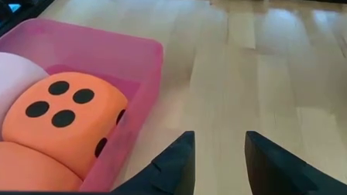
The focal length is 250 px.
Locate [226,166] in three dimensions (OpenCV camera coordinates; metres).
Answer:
(0.058, 0.076, 0.270)

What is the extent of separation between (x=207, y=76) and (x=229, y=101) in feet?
0.18

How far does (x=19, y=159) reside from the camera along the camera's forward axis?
7.23 inches

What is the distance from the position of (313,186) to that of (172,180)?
0.115 ft

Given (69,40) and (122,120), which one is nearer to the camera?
(122,120)

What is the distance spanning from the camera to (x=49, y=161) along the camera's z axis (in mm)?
189

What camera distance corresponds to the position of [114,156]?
236mm

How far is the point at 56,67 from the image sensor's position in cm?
35.9

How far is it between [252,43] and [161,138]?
249mm

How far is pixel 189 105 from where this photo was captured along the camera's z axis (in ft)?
1.10

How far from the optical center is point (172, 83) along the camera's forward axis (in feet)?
1.20

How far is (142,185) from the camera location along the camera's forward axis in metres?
0.06

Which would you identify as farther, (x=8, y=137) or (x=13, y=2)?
(x=13, y=2)

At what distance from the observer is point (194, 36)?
44.5 cm

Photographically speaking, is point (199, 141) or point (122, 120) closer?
point (122, 120)

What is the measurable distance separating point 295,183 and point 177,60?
0.35 meters

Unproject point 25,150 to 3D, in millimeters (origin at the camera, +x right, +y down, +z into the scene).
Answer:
(-107, 38, 189)
